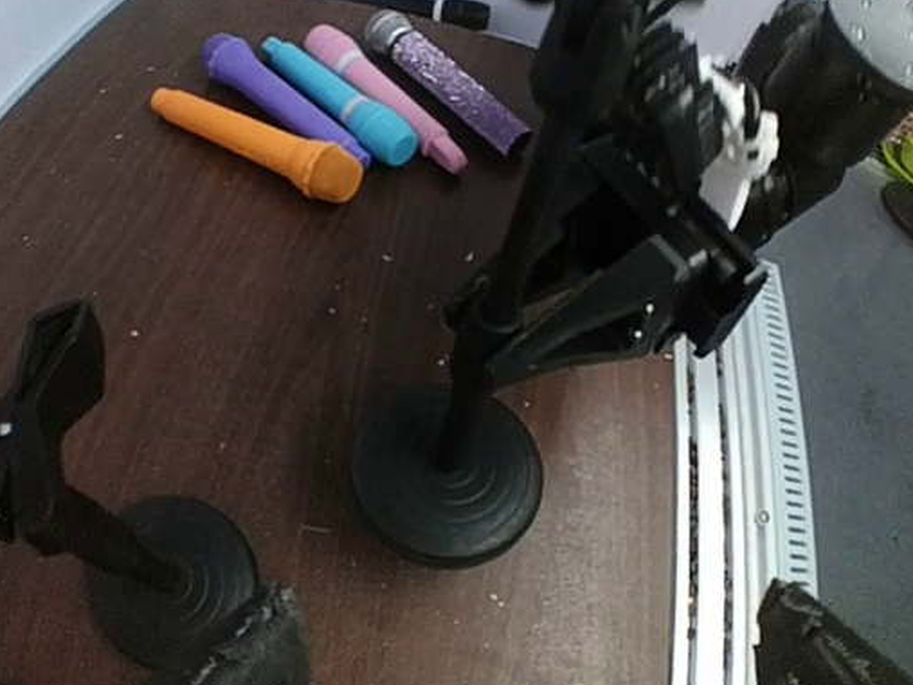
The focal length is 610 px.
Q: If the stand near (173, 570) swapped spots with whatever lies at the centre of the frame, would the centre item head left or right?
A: Left.
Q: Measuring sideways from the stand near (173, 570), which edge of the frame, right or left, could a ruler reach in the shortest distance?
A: Left.
